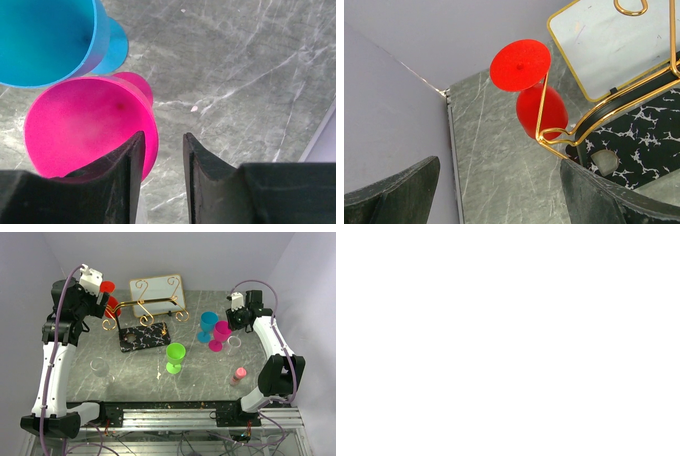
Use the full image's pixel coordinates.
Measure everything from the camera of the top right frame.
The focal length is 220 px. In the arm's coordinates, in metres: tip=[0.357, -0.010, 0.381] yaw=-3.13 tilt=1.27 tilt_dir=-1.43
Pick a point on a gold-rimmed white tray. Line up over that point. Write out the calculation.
Gold-rimmed white tray: pixel (613, 45)
Spot straight below the gripper: (565, 202)
Offset right in the picture ≈ 0.138 m
Offset up in the picture ≈ 0.312 m
Picture right, in the arm's axes = (cos(yaw), sin(yaw)) = (cos(-3.13), sin(-3.13)) = (-1.000, -0.012)
Picture up, in the arm's axes = (-sin(yaw), cos(yaw)) = (0.012, -1.000)
Move = offset right × picture right + offset up × picture up = 0.138 × (-1.000, -0.012) + 0.312 × (0.012, -1.000) = (-0.134, -0.314) m
New position = tip + move = (0.357, -0.010) + (-0.134, -0.314) = (0.223, -0.324) m
Length of the move = √((-0.134)² + (-0.314)²) = 0.341 m
Already lined up (within 0.02 m)? 0.341 ≥ 0.02, so no
